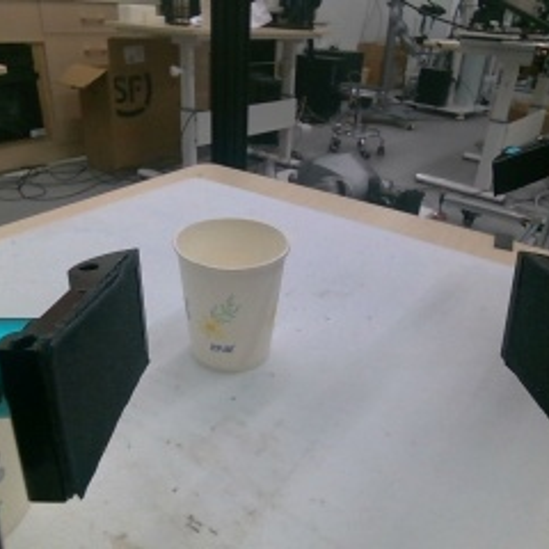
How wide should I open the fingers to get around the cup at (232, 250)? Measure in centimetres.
Approx. 5.6 centimetres
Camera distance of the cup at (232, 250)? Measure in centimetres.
Approx. 33.4 centimetres
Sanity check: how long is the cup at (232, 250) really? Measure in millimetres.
Approx. 100 millimetres
